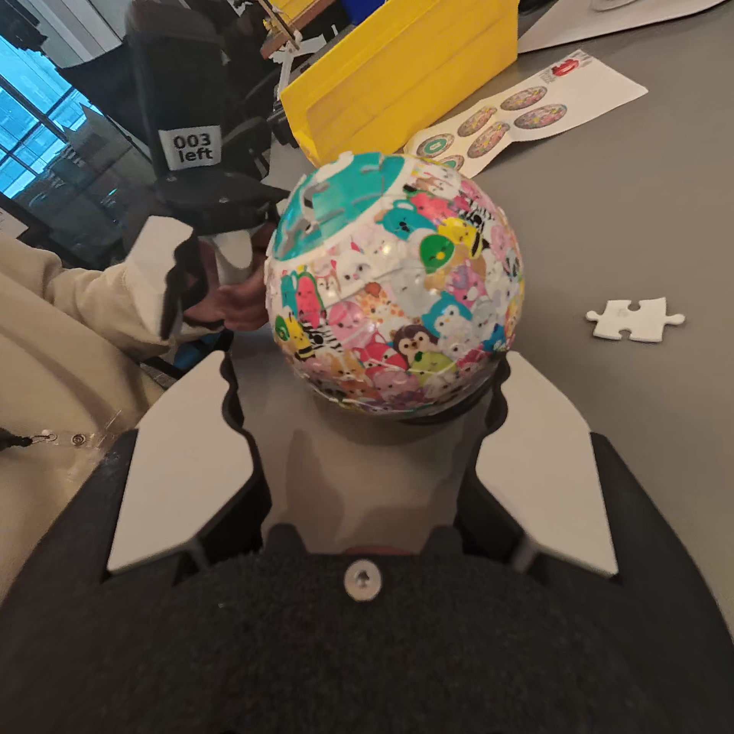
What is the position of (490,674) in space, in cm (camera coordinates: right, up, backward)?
(1.6, -4.0, -4.0)

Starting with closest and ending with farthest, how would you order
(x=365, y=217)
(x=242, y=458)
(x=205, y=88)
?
(x=242, y=458), (x=365, y=217), (x=205, y=88)

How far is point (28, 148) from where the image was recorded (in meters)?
3.382

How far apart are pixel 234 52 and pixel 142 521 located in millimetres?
2049

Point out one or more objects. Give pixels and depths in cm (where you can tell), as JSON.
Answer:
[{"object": "dark ring stand", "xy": [445, 415]}, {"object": "printed instruction sheet", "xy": [528, 115], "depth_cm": 31.8}, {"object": "yellow bin", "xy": [397, 79], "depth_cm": 36.1}]

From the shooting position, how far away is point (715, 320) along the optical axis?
0.153 metres

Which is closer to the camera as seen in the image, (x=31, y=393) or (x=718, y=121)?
(x=718, y=121)

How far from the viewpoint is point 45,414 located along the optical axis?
0.264 meters

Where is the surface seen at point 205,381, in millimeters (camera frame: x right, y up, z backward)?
(-52, -5, -100)

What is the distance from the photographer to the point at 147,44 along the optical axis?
158 millimetres

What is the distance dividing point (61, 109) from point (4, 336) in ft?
16.881

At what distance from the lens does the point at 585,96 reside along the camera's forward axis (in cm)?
29.3

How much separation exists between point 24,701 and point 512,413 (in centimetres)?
10.4

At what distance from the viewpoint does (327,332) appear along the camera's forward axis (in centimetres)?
11.7

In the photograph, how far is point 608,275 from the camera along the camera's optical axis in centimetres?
19.1

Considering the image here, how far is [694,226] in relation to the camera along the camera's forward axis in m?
0.182

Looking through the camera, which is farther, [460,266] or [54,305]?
[54,305]

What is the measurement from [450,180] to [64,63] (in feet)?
17.924
